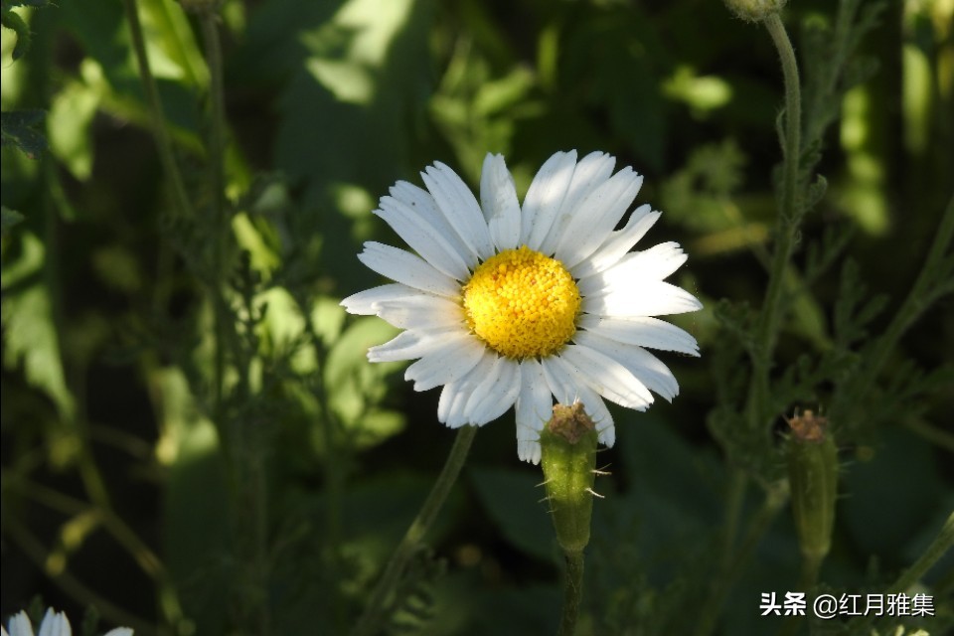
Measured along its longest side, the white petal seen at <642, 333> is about 0.5 inches.
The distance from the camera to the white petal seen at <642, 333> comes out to 7.3 inches.
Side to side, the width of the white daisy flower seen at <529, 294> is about 1.4 inches.
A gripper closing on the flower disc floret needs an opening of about 0.5 inches.
